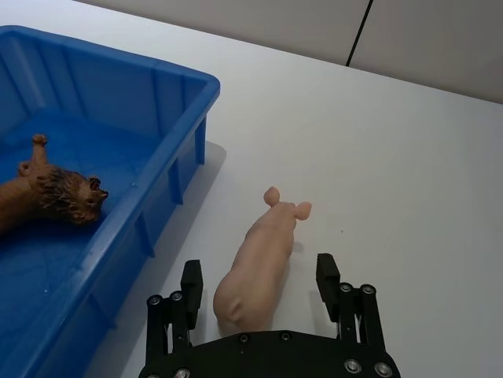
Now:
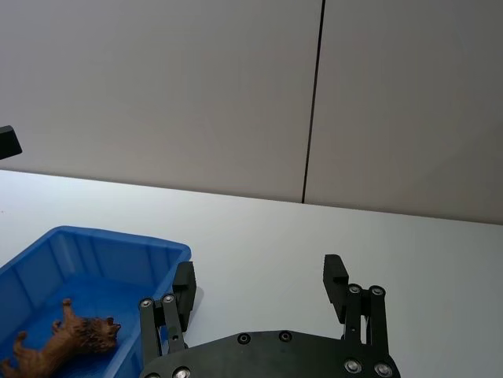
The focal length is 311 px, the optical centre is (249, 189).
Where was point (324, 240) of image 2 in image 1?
[378, 113]
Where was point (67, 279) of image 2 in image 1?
[35, 114]
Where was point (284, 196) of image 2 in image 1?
[326, 55]
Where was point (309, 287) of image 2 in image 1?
[361, 164]
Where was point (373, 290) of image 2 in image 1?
on the gripper
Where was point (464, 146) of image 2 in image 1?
out of view
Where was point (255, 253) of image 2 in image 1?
[291, 116]
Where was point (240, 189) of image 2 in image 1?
[269, 37]
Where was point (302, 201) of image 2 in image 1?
[348, 63]
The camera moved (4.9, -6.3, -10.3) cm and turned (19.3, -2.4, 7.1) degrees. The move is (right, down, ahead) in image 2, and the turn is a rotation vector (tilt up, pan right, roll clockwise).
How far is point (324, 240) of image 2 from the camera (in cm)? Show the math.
In image 1: (378, 113)
Lens distortion: small
Without the rotation = (378, 113) rotated by (-19.3, 2.4, -7.1) degrees = (385, 203)
Parallax in x = 385 - 324 = 61 px
Pixels from centre = 385 - 249 = 136 px
Depth = (focal length * move right - pixels from centre * move ahead) / parallax = (311 * 4.9 - 136 * (-10.3)) / 61 = (1523.9 - (-1400.8)) / 61 = 2924.7 / 61 = 47.9 cm
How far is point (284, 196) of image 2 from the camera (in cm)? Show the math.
In image 1: (326, 55)
Lens distortion: small
Without the rotation = (326, 55) rotated by (-19.3, 2.4, -7.1) degrees = (323, 158)
Parallax in x = 323 - 284 = 39 px
Pixels from centre = 323 - 249 = 74 px
Depth = (focal length * move right - pixels from centre * move ahead) / parallax = (311 * 4.9 - 74 * (-10.3)) / 39 = (1523.9 - (-762.2)) / 39 = 2286.1 / 39 = 58.6 cm
